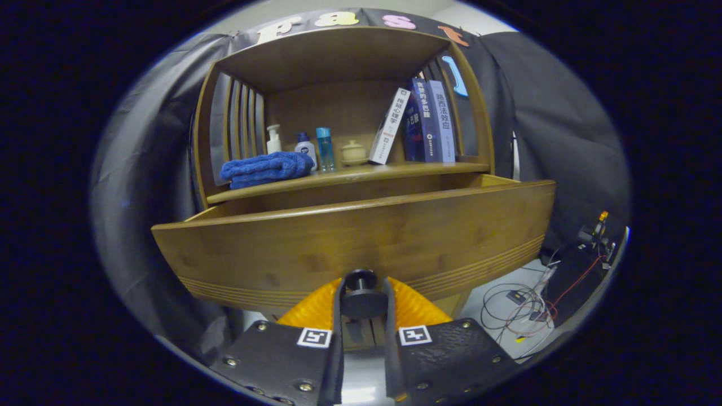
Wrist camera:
- distance camera to the countertop at x=350, y=175 (inches): 10.4
- 3D distance between point x=452, y=239 and the countertop at x=350, y=175 (inches): 7.0
- point x=485, y=216 depth (from camera) (inches): 5.6
- farther object (point x=344, y=158 | point x=349, y=305): point x=344, y=158
- point x=452, y=239 depth (inches): 5.7
- est. distance point x=344, y=158 to point x=507, y=163 (inches): 35.8
